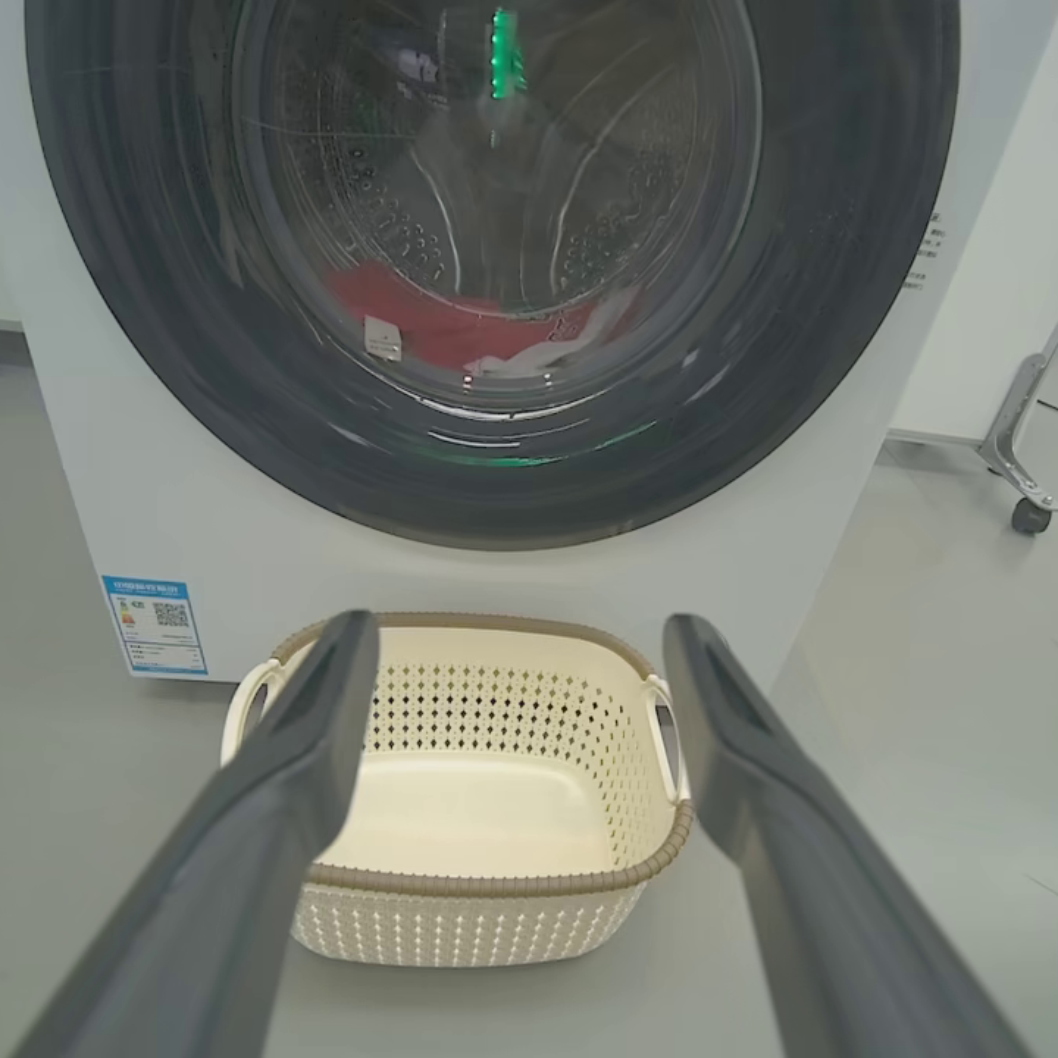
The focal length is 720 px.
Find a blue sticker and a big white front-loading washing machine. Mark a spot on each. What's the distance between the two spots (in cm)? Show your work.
Blue sticker: at (152, 607), depth: about 51.5 cm
Big white front-loading washing machine: at (478, 266), depth: about 43.1 cm
Difference across the image: about 32.5 cm
Depth difference = 51.5 - 43.1 = 8.4 cm
Straight-line distance = sqrt(difference across the image^2 + depth difference^2) = sqrt(32.5^2 + 8.4^2) = 33.6 cm
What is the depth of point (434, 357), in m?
0.434
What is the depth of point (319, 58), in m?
0.354
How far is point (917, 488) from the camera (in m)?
1.045
